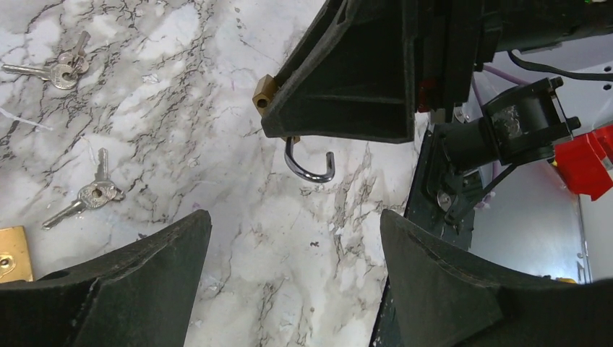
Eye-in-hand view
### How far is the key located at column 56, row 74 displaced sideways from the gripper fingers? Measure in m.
left: 0.149 metres

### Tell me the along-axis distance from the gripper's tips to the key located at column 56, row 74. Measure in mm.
92 millimetres

